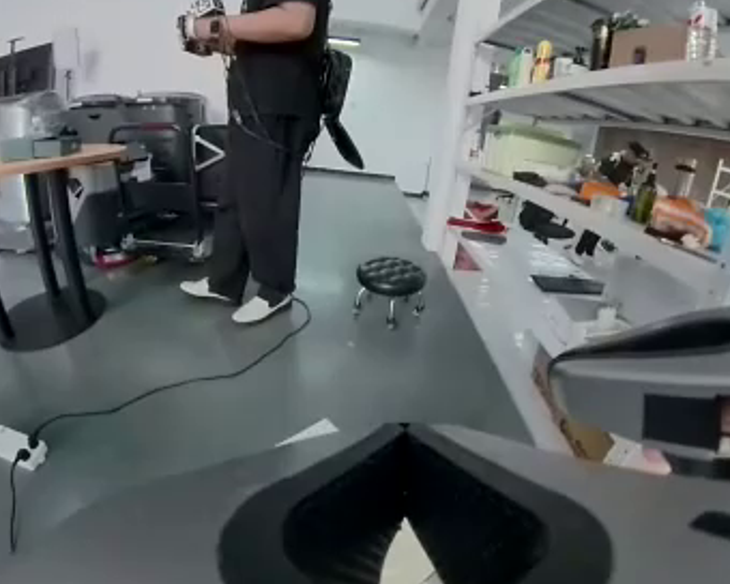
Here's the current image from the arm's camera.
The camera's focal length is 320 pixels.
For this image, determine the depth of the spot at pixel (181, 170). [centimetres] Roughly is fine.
207cm
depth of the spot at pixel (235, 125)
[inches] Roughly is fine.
41in
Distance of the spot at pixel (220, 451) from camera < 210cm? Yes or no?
Yes
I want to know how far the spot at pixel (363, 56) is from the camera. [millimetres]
4574mm
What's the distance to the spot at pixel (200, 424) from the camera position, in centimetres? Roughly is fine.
93cm
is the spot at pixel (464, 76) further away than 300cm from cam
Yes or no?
No
